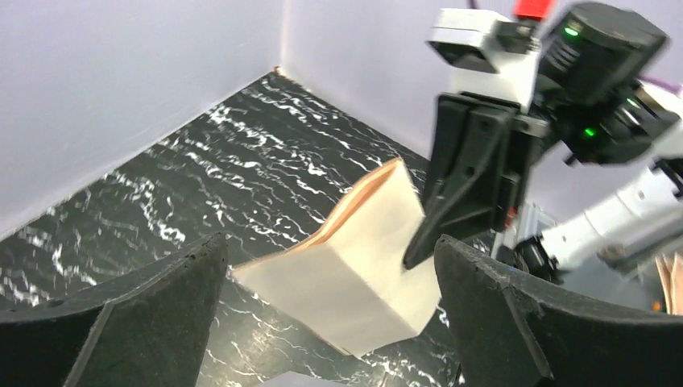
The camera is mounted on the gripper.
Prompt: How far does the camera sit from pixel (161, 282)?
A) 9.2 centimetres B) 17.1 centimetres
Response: A

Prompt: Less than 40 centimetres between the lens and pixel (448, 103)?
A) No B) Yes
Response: B

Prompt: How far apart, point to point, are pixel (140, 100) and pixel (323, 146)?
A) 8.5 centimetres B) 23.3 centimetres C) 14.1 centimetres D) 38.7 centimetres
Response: D

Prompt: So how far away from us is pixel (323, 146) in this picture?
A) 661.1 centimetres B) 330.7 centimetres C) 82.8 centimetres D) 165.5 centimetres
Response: C

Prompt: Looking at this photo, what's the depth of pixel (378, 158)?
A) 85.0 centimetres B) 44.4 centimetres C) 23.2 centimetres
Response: A

